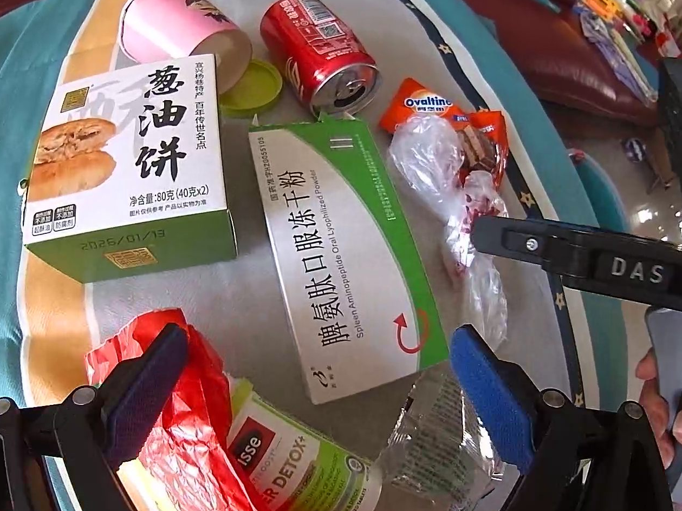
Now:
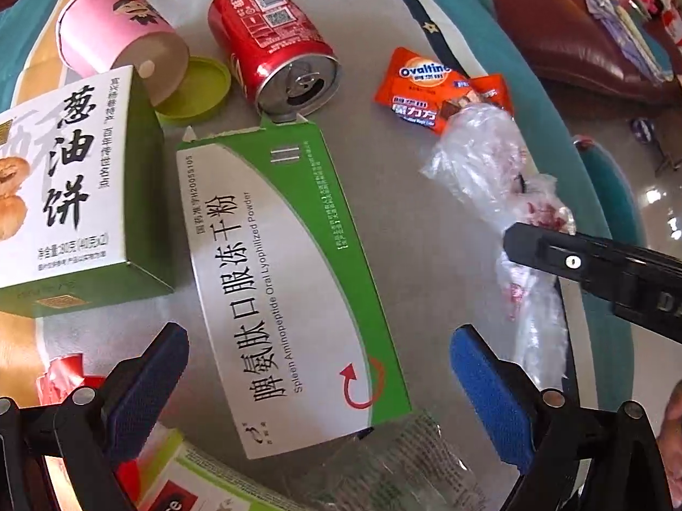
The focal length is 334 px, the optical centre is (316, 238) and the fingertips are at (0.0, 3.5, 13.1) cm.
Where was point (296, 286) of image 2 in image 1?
[356, 247]
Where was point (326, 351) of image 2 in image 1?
[382, 301]
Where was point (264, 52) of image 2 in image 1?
[321, 59]
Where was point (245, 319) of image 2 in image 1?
[315, 273]
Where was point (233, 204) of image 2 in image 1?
[302, 178]
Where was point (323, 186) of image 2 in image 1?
[373, 170]
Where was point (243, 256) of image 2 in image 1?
[312, 221]
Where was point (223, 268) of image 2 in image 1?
[296, 230]
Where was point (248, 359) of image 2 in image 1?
[317, 308]
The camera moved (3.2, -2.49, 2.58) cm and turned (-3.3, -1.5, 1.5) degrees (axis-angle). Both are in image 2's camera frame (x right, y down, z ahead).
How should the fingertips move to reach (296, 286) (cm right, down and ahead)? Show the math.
Match in image 1: (356, 247)
Lens distortion: small
With the camera's turn undone = (356, 247) rotated by (3.3, 1.5, -1.5) degrees = (365, 227)
Parallax in x = 365 - 296 = 69 px
Pixels from centre = 365 - 316 = 49 px
Depth = (focal length * move right - pixels from centre * move ahead) / parallax = (334 * 3.2 - 49 * 2.58) / 69 = (1068.8 - 126.42) / 69 = 942.38 / 69 = 13.7 cm
Right of the camera = (x - centre x) * depth / focal length = (296 - 316) * 13.7 / 334 = -0.8 cm
Down from the camera = (y - centre y) * depth / focal length = (286 - 238) * 13.7 / 334 = 2.0 cm
From the fingertips = (right, down, depth) - fingertips = (-0.8, 2.0, 13.7) - (0.0, 3.5, 13.1) = (-0.8, -1.5, 0.6) cm
Between the fingers? maybe
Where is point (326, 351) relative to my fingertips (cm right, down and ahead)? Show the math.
Match in image 1: (382, 301)
Lens distortion: small
With the camera's turn undone = (382, 301) rotated by (3.3, 1.5, -1.5) degrees = (392, 280)
Parallax in y = 280 - 351 = -71 px
Pixels from centre = 280 - 238 = 42 px
Depth = (focal length * move down - pixels from centre * move ahead) / parallax = (334 * (-2.49) - 42 * 2.58) / (-71) = (-831.66 - 108.36) / (-71) = -940.02 / (-71) = 13.2 cm
Right of the camera: about 0.4 cm
Down from the camera: about 4.7 cm
From the fingertips = (right, down, depth) - fingertips = (0.4, 4.7, 13.2) - (0.0, 3.5, 13.1) = (0.4, 1.2, 0.1) cm
Between the fingers? maybe
